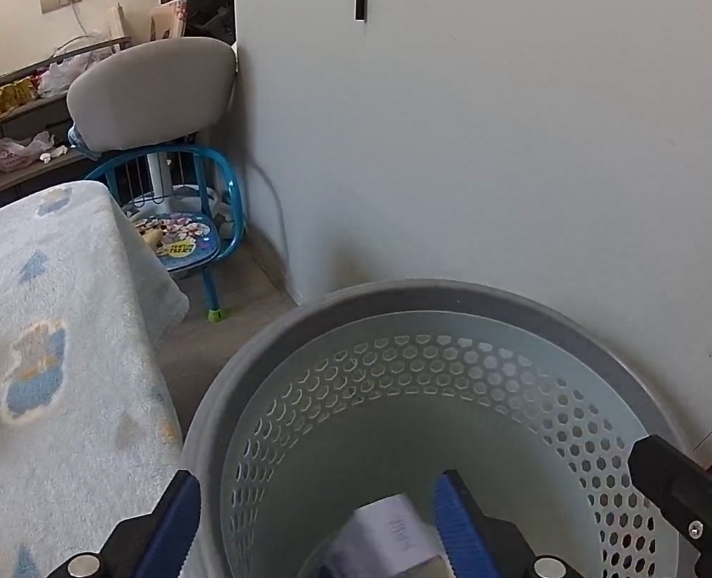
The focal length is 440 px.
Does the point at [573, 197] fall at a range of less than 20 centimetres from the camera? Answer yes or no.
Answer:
No
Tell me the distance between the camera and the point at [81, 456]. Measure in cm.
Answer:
18.0
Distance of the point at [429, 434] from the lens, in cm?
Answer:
32.2
